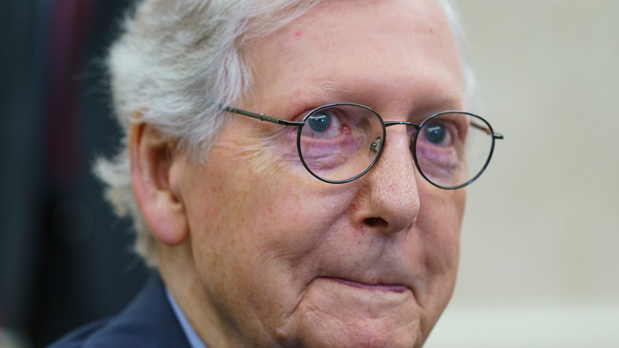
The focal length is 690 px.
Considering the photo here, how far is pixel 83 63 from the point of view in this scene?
2.37 m

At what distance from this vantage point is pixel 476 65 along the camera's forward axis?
317 cm

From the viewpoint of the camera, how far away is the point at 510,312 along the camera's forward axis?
10.6 ft

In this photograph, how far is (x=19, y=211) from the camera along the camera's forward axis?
94.6 inches

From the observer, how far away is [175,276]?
4.10ft

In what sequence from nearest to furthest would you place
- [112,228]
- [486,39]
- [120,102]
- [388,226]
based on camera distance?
[388,226] → [120,102] → [112,228] → [486,39]

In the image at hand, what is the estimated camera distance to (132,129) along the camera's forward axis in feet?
4.11

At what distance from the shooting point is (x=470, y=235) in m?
3.21

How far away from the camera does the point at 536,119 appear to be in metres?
3.20

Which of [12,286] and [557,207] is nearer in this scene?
[12,286]

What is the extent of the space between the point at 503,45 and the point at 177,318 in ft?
7.88

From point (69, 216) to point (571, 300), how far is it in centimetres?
227

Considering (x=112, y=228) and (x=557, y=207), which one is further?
(x=557, y=207)

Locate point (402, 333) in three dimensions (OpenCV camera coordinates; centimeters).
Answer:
(14, 24, 103)

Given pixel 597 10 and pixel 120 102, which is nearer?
pixel 120 102

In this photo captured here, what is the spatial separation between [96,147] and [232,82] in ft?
4.13

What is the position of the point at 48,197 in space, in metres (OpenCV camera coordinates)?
(-0.90, 0.08, 2.44)

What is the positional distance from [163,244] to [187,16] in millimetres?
414

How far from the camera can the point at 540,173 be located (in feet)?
10.5

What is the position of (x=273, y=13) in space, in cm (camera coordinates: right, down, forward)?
(-6, -25, 107)

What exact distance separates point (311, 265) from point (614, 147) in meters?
2.62

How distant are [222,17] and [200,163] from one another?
23 centimetres

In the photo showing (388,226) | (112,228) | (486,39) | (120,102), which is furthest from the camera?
(486,39)
